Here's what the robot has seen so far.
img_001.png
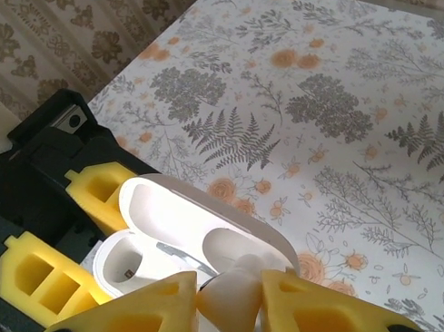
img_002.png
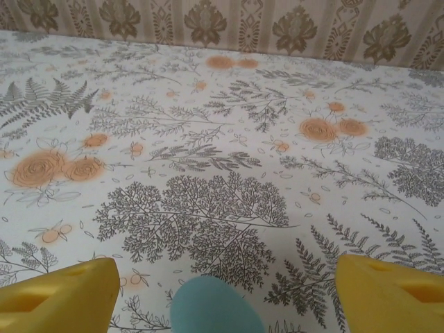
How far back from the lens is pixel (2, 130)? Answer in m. 0.280
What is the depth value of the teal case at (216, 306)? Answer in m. 0.151
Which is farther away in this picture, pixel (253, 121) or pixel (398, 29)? pixel (398, 29)
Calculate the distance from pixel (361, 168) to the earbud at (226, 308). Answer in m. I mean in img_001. 0.375
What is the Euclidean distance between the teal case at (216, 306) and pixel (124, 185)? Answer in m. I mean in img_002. 0.135
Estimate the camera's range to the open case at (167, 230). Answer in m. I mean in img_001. 0.113
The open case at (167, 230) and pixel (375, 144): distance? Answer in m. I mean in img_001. 0.377
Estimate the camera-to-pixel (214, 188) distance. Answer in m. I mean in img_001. 0.476
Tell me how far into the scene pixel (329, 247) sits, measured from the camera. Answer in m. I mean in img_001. 0.388
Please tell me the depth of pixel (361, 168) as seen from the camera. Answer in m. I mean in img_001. 0.419
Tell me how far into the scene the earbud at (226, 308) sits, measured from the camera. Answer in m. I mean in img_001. 0.084
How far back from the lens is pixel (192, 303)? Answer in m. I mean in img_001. 0.076
